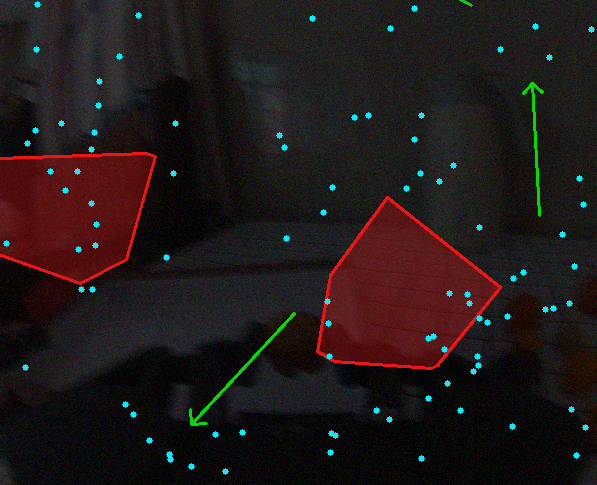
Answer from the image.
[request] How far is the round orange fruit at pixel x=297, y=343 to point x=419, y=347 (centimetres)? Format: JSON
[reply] {"estimate_cm": 16.0}
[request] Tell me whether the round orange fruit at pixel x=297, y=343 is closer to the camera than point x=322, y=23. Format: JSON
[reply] {"estimate": true}
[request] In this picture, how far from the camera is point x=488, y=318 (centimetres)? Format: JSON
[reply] {"estimate_cm": 24.6}
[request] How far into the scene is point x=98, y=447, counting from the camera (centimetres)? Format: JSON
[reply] {"estimate_cm": 3.7}
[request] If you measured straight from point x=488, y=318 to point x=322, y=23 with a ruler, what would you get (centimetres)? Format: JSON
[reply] {"estimate_cm": 61.1}
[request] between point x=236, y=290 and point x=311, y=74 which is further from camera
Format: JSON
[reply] {"estimate": "point x=311, y=74"}
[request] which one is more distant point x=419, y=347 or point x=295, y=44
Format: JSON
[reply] {"estimate": "point x=295, y=44"}
